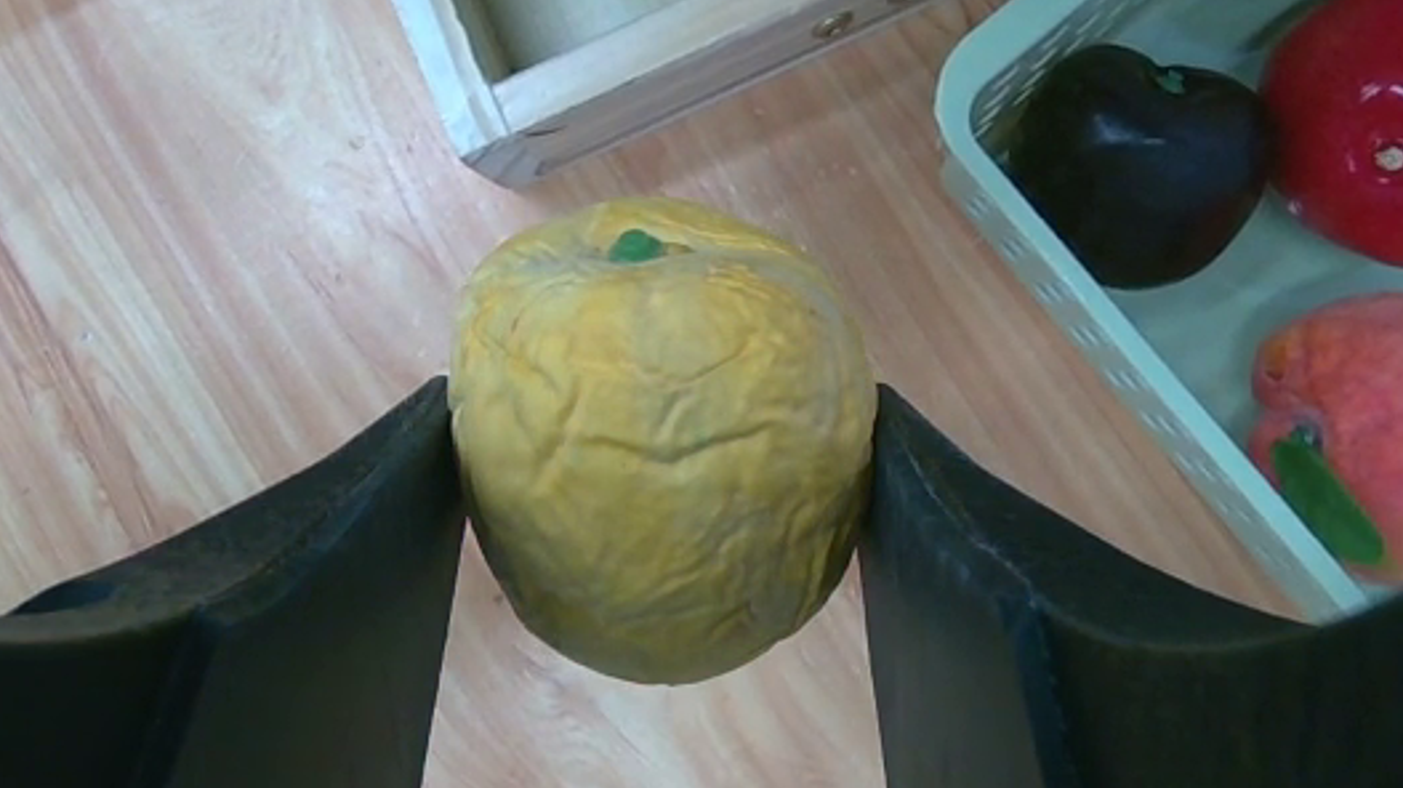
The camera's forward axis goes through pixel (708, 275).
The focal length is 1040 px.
Q: What are the coordinates, in inches, of the eggplant in a camera-centered frame with axes x right, y down, z forward?
A: [4.1, -1.1, 9.7]
